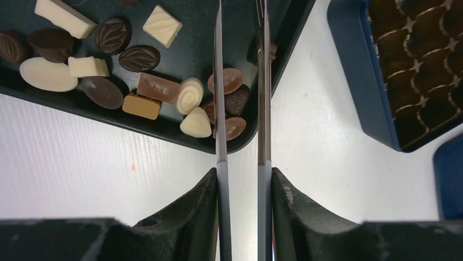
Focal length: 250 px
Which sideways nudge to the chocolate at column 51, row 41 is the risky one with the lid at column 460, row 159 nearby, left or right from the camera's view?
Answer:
right
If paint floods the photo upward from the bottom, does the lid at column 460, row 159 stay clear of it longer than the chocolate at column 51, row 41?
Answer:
no
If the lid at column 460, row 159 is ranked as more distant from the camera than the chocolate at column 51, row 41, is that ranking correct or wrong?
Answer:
correct
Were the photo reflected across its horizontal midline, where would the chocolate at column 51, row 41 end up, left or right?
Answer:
left
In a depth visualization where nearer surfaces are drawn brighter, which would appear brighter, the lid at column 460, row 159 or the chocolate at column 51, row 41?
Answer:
the chocolate
